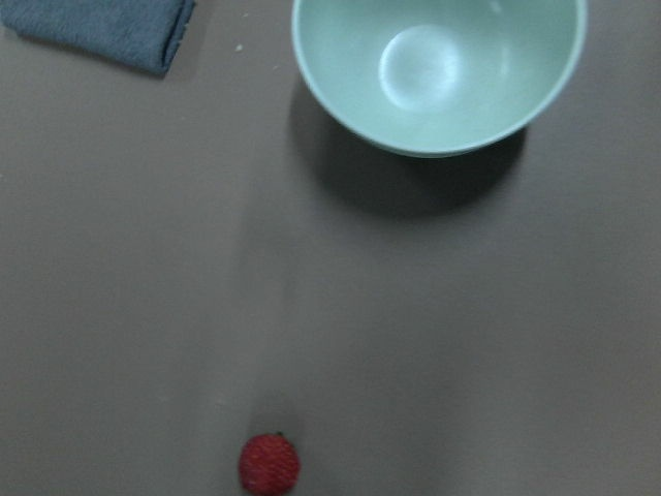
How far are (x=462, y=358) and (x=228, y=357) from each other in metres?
0.129

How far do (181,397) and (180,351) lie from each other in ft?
0.083

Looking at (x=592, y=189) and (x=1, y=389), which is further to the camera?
(x=1, y=389)

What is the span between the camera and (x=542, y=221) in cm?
25.8

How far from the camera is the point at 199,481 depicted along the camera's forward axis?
0.265 metres

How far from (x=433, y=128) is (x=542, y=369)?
0.140 m

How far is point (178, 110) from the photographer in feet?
0.953

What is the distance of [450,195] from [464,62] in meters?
0.075

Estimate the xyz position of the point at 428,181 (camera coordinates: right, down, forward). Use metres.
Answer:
(0.054, -0.036, 0.267)

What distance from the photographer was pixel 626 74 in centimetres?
26.0

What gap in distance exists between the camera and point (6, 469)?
0.917 feet

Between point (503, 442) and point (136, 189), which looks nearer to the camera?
point (503, 442)

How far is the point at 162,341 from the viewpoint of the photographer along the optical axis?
0.276 m

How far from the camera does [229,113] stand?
0.286 m

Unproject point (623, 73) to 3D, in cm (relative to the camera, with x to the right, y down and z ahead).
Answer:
(15.9, -9.4, 26.0)

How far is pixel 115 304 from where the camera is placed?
28.2 centimetres

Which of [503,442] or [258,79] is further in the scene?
[258,79]

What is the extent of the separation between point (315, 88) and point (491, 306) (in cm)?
14.5

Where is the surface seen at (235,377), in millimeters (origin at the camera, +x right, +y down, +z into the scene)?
(-54, 74, 269)

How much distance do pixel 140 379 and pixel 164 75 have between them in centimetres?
18.3

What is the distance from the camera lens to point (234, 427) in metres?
0.266
